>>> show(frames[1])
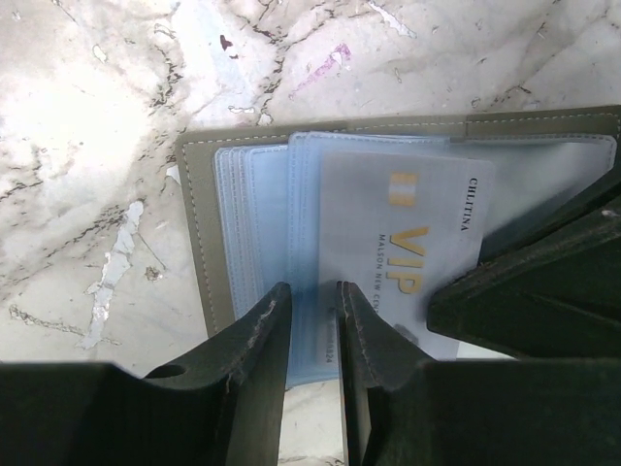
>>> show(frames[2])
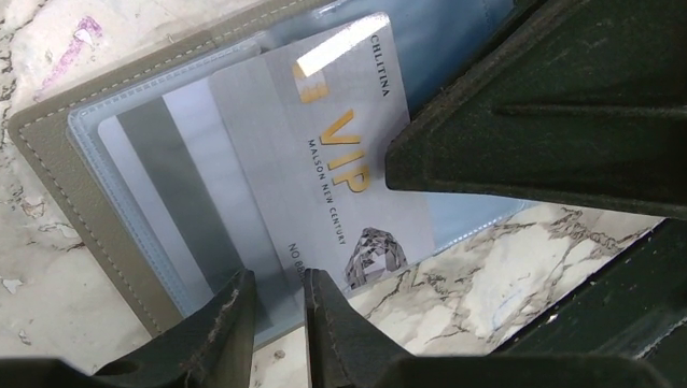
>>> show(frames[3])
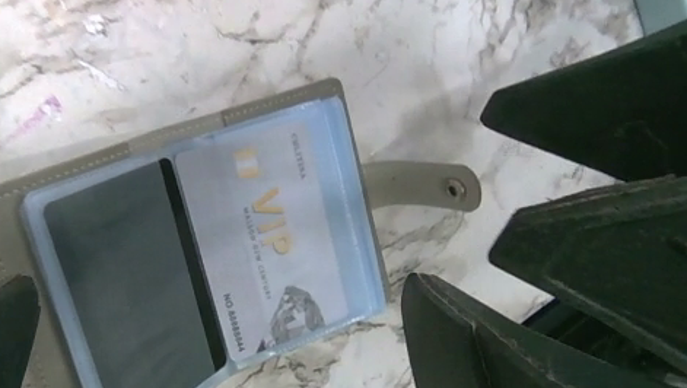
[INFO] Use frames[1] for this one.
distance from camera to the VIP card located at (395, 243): 144 mm
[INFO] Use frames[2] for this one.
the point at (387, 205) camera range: 163 mm
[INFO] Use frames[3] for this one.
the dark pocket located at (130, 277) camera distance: 208 mm
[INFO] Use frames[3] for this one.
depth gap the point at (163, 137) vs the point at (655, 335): 75 mm
